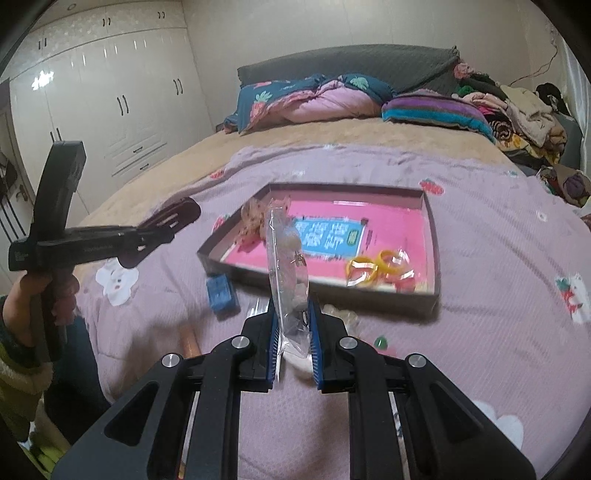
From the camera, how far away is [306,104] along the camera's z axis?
1144mm

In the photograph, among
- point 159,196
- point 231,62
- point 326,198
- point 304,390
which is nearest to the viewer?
point 304,390

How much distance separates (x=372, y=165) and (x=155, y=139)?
241.2 cm

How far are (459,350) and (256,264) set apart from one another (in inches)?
10.80

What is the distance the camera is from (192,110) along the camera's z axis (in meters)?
2.27

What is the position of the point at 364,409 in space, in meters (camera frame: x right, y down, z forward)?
(0.018, 0.042, 0.043)

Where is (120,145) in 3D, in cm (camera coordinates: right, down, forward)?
(-170.5, -96.1, 158.6)

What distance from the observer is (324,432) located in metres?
0.14

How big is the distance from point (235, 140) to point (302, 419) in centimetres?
134.3

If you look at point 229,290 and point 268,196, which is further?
point 268,196

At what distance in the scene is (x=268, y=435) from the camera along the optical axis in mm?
141

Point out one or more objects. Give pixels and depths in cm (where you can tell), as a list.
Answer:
- blue box (220, 294): 25.4 cm
- clear plastic packet (287, 269)

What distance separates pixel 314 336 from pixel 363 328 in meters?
0.15

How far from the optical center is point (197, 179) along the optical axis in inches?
28.52

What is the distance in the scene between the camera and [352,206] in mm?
386

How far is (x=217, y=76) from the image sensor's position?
6.875 feet

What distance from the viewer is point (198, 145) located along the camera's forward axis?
138.1 cm

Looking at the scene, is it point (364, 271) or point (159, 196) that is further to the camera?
point (159, 196)
